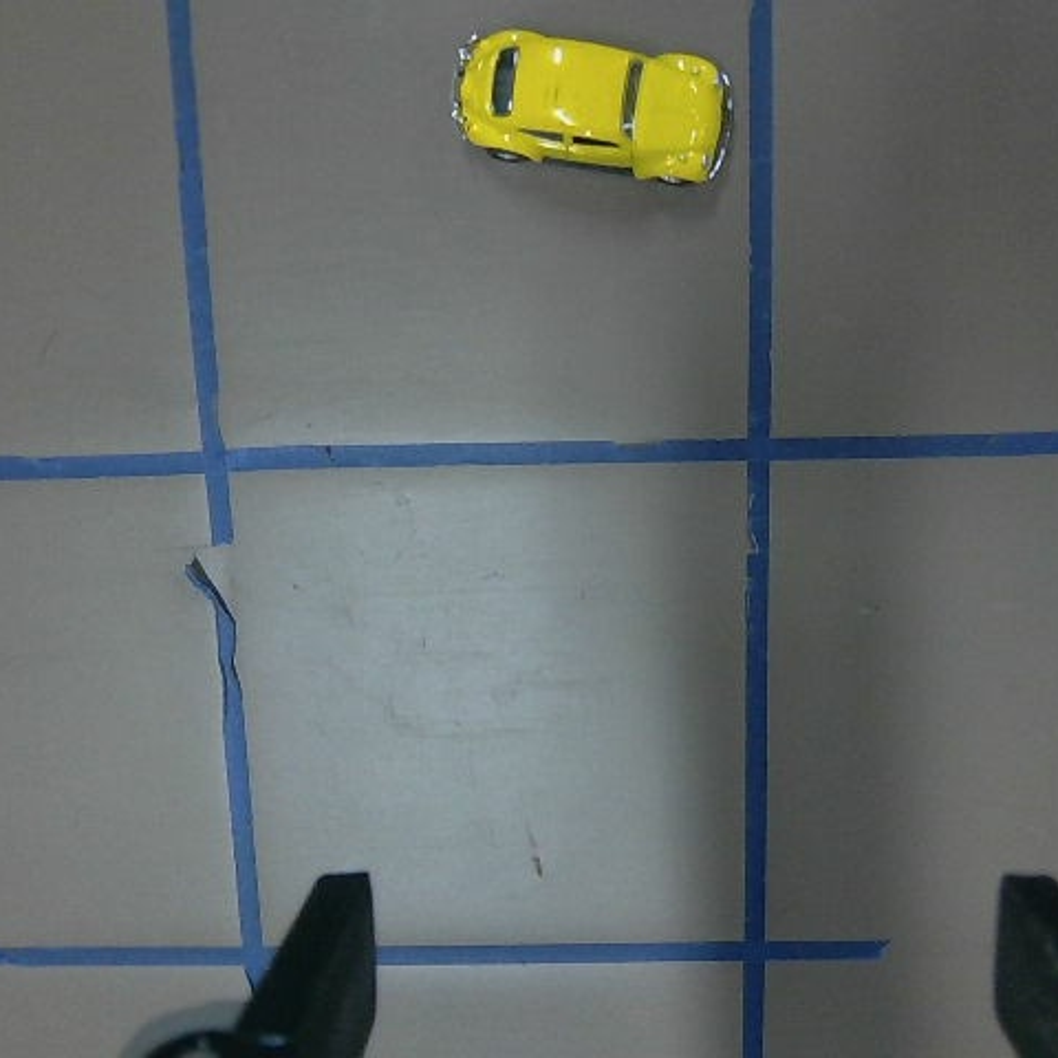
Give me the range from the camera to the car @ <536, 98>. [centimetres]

40.4 centimetres.

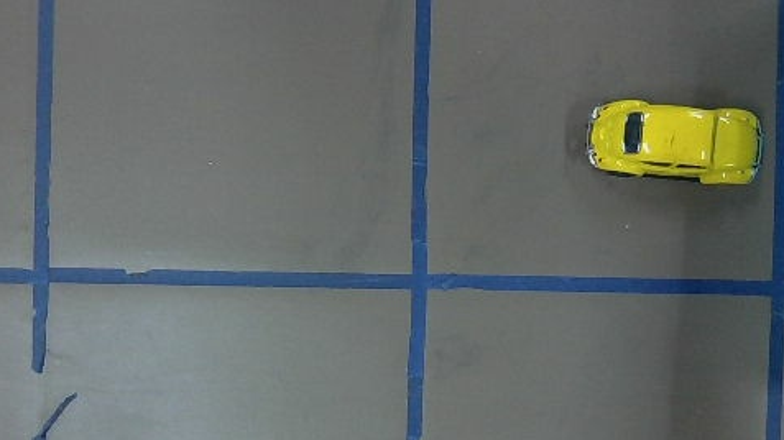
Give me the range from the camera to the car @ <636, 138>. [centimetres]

46.9 centimetres.

